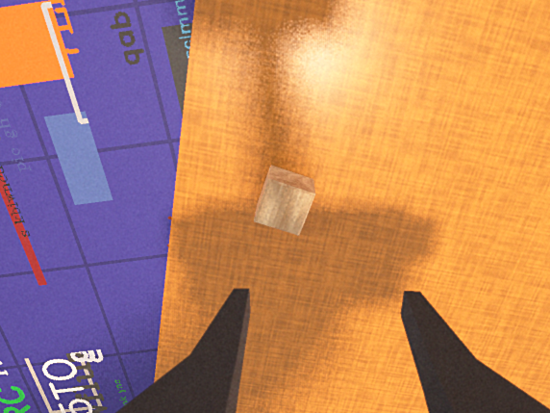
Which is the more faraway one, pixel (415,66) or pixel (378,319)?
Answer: pixel (378,319)
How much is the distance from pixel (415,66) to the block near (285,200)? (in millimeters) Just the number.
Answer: 78
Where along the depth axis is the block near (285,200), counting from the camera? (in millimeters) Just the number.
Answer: 181
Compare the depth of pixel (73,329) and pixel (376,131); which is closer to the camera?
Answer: pixel (376,131)
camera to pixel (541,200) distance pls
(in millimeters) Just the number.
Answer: 199
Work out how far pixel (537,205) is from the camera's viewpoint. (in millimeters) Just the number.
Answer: 200
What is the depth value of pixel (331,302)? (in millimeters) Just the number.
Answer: 224
